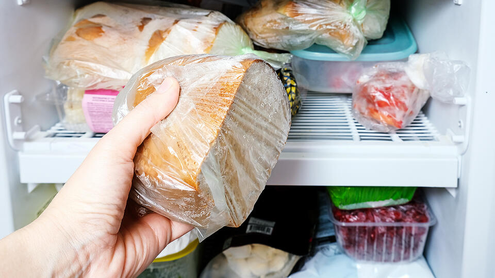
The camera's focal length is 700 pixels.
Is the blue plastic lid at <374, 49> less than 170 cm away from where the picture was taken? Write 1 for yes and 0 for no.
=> 1
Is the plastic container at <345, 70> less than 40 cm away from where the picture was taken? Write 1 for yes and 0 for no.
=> 0
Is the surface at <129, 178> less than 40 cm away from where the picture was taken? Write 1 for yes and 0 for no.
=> 0
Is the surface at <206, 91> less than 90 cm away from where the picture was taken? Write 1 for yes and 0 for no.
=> 1
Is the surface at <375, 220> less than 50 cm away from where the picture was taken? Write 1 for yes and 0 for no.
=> 0
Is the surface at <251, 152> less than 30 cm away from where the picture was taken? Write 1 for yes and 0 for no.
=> 0
